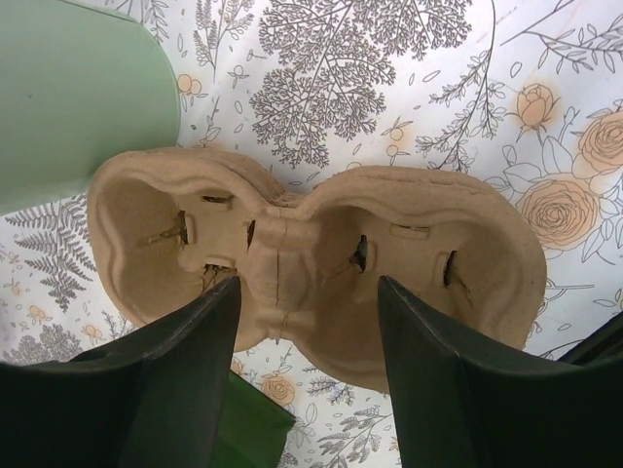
d(the spot at pixel (284, 416), the spot at pixel (311, 293)) (cm): 15.5
d(the spot at pixel (320, 214), the spot at pixel (521, 258)) (cm): 8.1
d(the spot at pixel (352, 223), the spot at pixel (367, 453)) (cm): 19.6
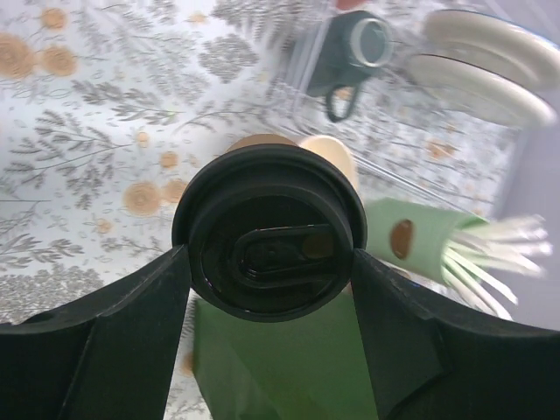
d(the spot at pixel (101, 229), the spot at pixel (493, 208)) (cm): 75.1
d(the spot at pixel (489, 107), the spot at pixel (333, 175)) (cm): 41.6
d(the spot at pixel (441, 199), the spot at pixel (302, 340)) (cm): 44.8
